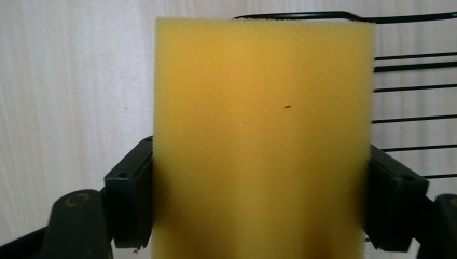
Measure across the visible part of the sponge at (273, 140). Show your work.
Real size ≈ 6.6 cm
Edge pixels: (153, 138), (369, 142)
Size in pixels = √((369 - 153)² + (142 - 138)²) = 216 px
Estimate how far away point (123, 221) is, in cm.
6.5
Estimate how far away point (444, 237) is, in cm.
5.5
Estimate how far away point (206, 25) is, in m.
0.062
